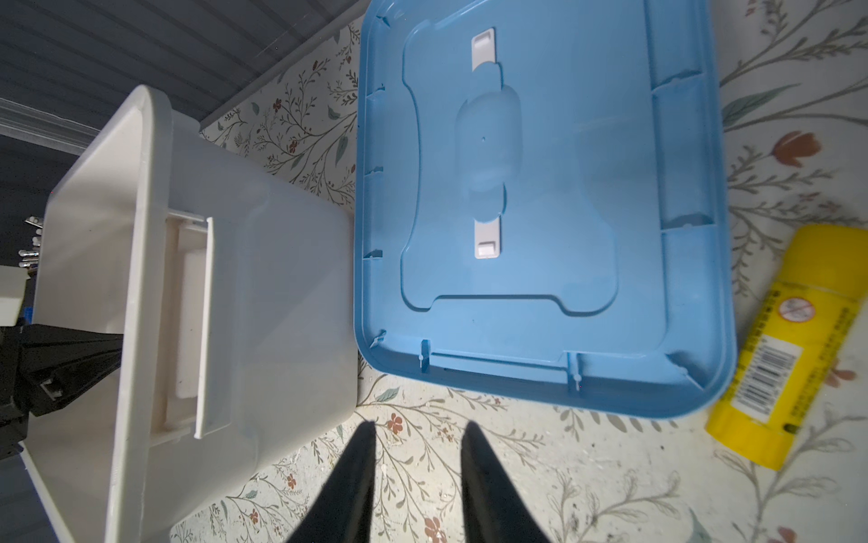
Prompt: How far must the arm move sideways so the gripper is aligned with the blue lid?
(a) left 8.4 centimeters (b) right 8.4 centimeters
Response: (b)

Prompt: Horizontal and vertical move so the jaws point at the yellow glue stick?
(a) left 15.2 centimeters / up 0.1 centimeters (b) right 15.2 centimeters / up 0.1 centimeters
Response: (b)

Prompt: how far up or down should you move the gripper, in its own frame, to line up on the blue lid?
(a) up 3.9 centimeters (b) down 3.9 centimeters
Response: (a)

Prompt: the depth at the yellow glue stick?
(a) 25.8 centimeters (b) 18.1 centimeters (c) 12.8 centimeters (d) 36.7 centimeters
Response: (c)

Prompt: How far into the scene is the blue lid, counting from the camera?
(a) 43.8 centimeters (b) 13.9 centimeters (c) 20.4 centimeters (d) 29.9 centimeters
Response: (c)

